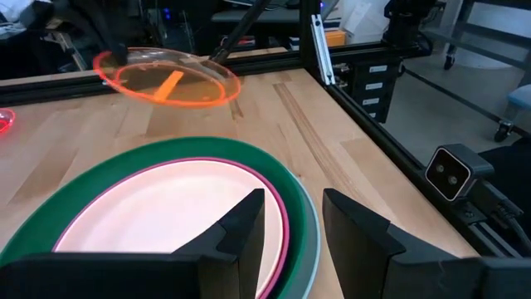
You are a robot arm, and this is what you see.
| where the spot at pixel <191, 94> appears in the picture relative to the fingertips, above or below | Above. |
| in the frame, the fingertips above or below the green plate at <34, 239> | Above. |
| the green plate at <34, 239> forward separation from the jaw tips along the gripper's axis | 9.4 cm. |
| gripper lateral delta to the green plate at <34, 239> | 21.4 cm left. |
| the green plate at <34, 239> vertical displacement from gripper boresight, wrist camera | 9.5 cm down. |
